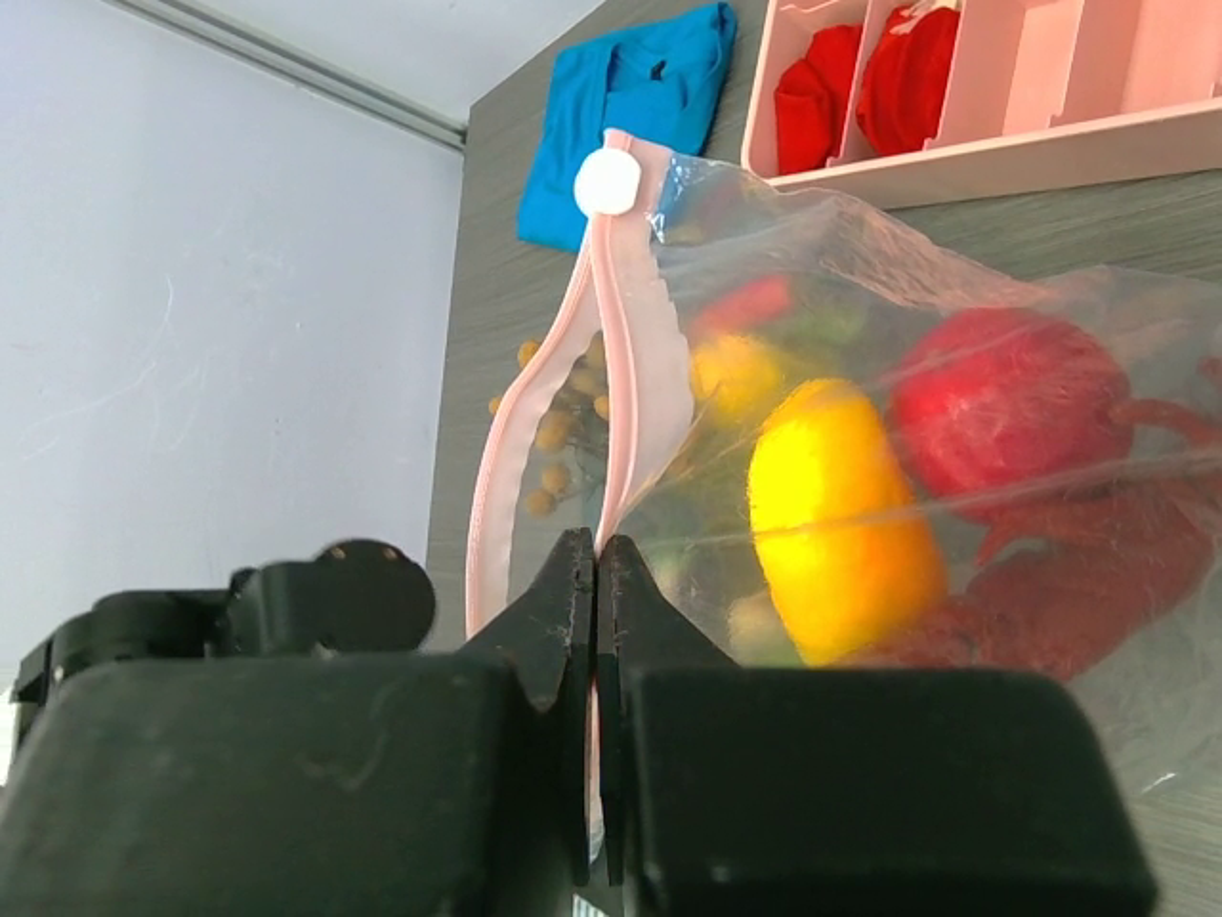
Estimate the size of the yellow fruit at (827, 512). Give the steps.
Actual size ≈ 8.0 cm
Opposite edges: (780, 407), (883, 635)
Size in pixels = √((883 - 780)² + (635 - 407)²) = 250 px
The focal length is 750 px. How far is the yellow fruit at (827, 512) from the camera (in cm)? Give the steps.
Distance from the camera = focal length · actual size / size in pixels = 750 · 8.0 / 250 = 24.0 cm
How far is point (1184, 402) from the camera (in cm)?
31.2
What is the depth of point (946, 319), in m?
0.25
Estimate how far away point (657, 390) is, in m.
0.15
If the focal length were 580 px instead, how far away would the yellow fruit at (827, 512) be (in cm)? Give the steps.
Distance from the camera = focal length · actual size / size in pixels = 580 · 8.0 / 250 = 18.6 cm
